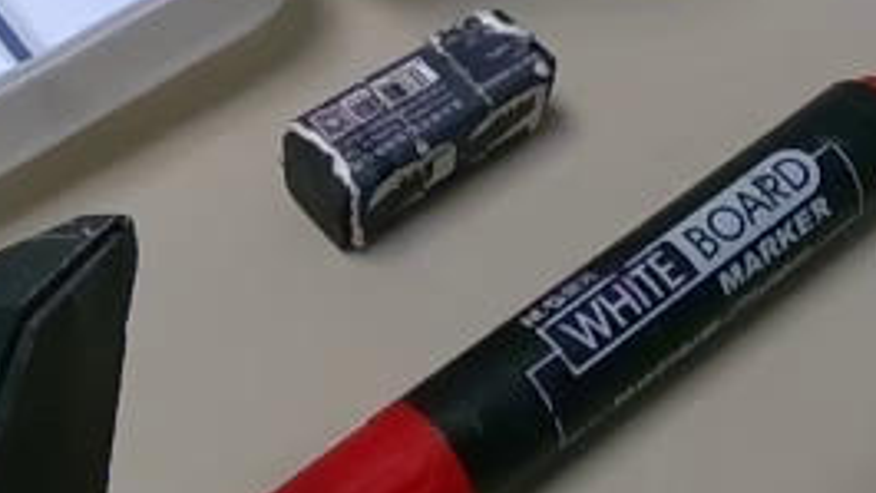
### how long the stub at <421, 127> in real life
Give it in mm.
about 45 mm

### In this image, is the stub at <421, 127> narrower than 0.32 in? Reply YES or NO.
NO

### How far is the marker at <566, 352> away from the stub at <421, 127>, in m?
about 0.042 m

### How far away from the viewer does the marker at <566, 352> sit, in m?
about 0.169 m

